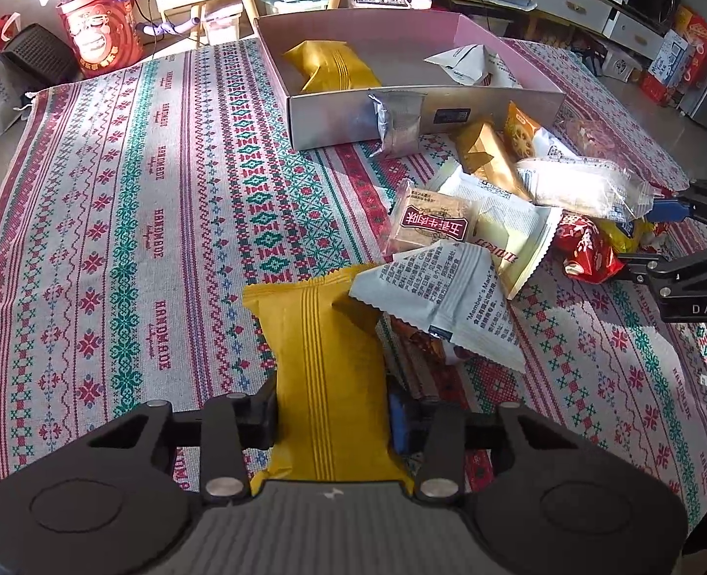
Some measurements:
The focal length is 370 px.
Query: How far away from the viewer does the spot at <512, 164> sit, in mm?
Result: 221 millimeters
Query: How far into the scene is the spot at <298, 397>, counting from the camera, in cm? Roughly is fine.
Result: 12 centimeters
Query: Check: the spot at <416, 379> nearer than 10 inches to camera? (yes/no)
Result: yes
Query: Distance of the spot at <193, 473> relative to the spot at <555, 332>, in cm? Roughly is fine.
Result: 20 centimeters
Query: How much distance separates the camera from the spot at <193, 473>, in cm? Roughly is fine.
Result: 14 centimeters
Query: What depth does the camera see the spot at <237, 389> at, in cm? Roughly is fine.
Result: 16 centimeters
